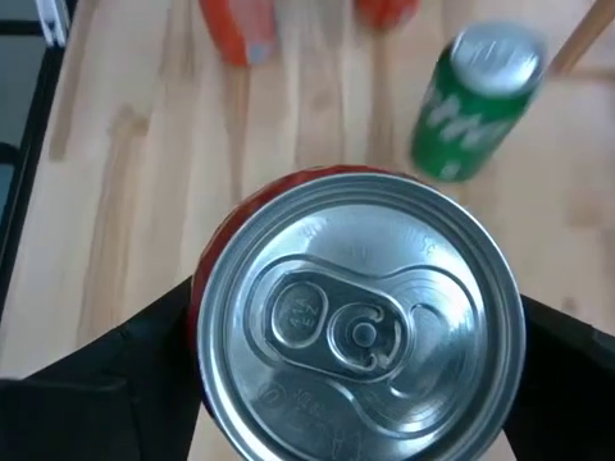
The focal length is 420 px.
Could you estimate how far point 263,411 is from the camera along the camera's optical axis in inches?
2.59

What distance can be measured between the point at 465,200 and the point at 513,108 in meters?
0.110

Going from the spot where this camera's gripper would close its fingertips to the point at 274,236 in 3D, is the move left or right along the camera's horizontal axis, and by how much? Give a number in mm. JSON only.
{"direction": "left", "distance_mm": 17}

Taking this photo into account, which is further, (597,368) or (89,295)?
(89,295)

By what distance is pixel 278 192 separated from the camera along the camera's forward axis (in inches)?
2.76

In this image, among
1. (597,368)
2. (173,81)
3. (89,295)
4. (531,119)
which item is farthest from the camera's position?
(173,81)

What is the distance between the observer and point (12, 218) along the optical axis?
0.356 metres

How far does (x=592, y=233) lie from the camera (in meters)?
0.331

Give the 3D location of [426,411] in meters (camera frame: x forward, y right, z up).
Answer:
(0.068, 0.019, -0.030)

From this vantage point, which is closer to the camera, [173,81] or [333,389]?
[333,389]

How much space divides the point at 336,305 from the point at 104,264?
1.060 feet

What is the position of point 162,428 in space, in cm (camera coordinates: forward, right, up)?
(7.2, -2.5, -3.4)

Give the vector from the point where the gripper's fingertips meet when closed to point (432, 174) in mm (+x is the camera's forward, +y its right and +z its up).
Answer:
(229, 90, 63)

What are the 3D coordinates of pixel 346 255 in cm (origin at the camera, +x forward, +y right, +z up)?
(7.0, 0.7, -0.4)

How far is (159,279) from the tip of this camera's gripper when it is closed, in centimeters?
26.3

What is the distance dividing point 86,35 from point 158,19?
7.3 cm

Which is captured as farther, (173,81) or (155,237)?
(173,81)

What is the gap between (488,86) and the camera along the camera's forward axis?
23.7 cm

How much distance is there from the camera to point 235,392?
0.217ft

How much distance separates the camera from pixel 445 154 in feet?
0.990

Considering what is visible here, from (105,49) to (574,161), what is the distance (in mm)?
448

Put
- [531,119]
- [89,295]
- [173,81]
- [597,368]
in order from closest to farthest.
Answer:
[597,368], [89,295], [531,119], [173,81]

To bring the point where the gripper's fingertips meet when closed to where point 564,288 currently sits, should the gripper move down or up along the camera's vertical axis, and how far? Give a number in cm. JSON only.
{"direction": "down", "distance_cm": 2.8}

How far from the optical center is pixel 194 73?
395 millimetres

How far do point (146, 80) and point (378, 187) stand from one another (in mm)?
389

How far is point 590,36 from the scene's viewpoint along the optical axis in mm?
332
